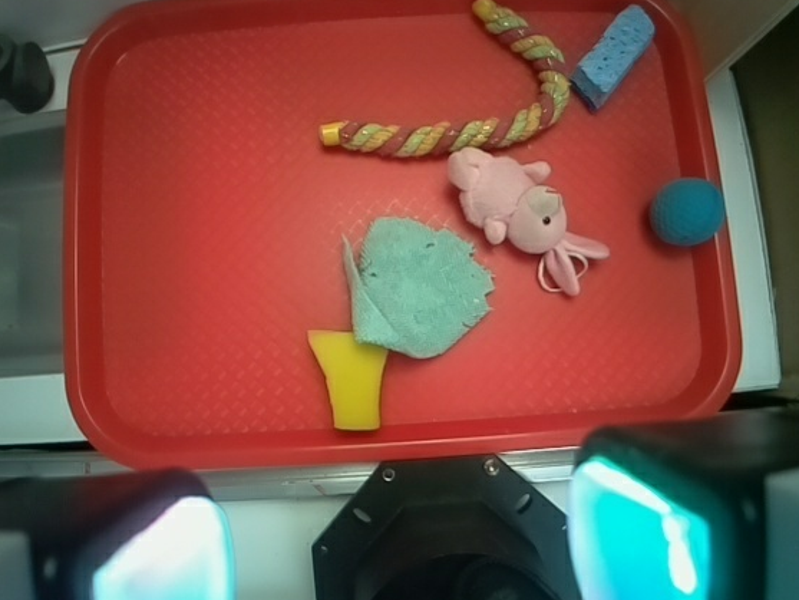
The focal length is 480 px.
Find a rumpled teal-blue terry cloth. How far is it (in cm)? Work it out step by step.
Pixel: (415, 286)
Opposite edges: (346, 270), (490, 309)
Apparent size = sqrt((490 - 346)**2 + (309 - 270)**2) = 149 px
Real size ~ 8.8 cm
Distance from the camera = focal length * real size / apparent size = 480 * 8.8 / 149 = 28.3 cm
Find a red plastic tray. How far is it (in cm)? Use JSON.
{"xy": [185, 195], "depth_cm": 28.9}
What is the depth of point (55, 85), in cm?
29.3
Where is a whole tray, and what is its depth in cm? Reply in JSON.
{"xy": [185, 264], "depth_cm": 28.6}
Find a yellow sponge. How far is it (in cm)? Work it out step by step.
Pixel: (355, 383)
Opposite edges: (347, 332), (347, 429)
Apparent size = 429 - 332 = 97 px
Real size ~ 5.3 cm
Distance from the camera = focal length * real size / apparent size = 480 * 5.3 / 97 = 26.2 cm
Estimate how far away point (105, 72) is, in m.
0.29
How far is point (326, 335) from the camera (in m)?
0.26
